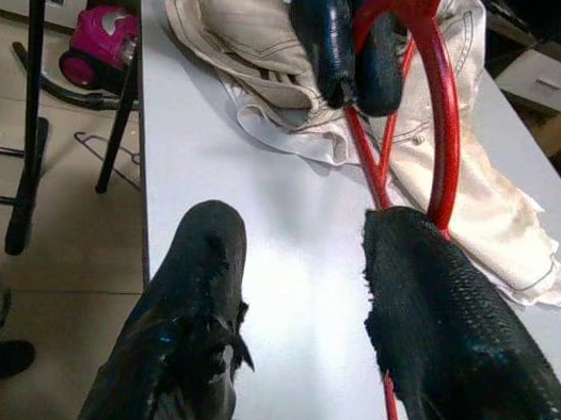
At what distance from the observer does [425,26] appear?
2.99 inches

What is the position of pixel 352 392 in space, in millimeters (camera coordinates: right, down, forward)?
(50, 128, 306)

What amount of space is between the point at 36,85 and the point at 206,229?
85.0 centimetres

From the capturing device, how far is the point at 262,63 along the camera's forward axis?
0.428 meters

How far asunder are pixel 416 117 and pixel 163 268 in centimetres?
38.9

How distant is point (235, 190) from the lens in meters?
0.358

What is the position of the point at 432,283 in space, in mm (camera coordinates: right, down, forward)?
(24, 11, 68)

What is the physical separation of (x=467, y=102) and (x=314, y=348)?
310 millimetres

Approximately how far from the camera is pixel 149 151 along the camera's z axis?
341 mm

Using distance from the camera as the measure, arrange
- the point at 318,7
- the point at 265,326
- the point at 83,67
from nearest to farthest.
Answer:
the point at 318,7 < the point at 265,326 < the point at 83,67

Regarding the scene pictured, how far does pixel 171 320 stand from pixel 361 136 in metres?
0.096

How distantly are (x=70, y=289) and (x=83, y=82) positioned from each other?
608mm

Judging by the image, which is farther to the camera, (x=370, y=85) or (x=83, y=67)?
(x=83, y=67)

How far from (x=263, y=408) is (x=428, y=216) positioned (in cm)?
22.6

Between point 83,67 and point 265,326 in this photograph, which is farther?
point 83,67

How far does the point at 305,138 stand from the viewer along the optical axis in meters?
0.412

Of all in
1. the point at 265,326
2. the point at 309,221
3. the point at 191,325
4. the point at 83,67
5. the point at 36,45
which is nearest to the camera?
the point at 191,325

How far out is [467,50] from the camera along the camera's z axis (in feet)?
1.341

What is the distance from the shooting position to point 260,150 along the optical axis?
1.310ft

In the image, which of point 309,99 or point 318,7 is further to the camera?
point 309,99

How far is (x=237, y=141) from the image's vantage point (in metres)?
0.393

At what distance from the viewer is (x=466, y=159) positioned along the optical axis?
456 mm

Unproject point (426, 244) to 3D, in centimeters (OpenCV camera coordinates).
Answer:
(2.6, 0.6, 7.6)
